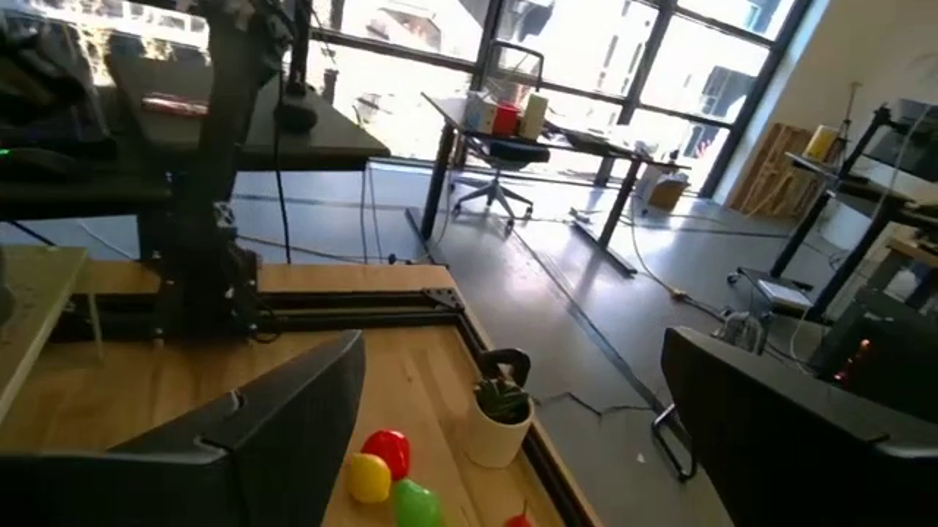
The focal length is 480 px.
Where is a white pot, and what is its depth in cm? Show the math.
Location: (493, 438)
Edge pixels: (467, 429), (525, 434)
Apparent size = √((525 - 467)² + (434 - 429)²) = 58 px
Actual size ≈ 6.8 cm
Distance from the camera = focal length · actual size / apparent size = 480 · 6.8 / 58 = 56.3 cm
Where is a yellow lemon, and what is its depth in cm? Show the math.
Location: (367, 473)
Edge pixels: (348, 478), (390, 478)
Apparent size = 390 - 348 = 42 px
Actual size ≈ 4.3 cm
Distance from the camera = focal length · actual size / apparent size = 480 · 4.3 / 42 = 49.1 cm
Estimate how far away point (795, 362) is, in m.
2.759
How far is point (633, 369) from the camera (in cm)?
232.5
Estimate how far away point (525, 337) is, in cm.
233.2
